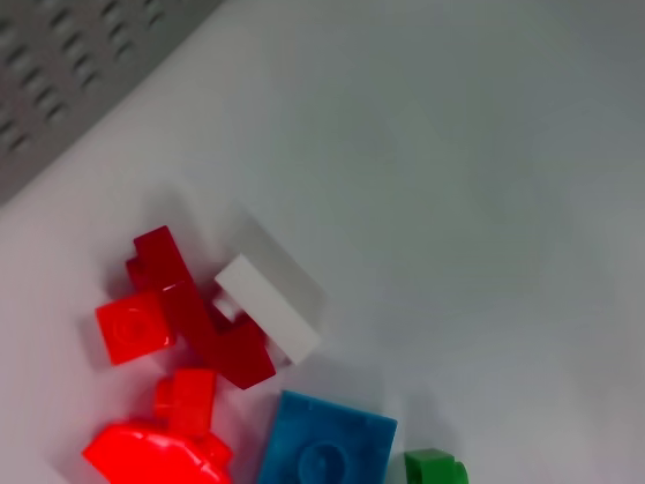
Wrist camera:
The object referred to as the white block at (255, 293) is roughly 1.2 in long.
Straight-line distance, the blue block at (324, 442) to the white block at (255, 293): 1.7 in.
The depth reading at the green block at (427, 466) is 7.2 in.
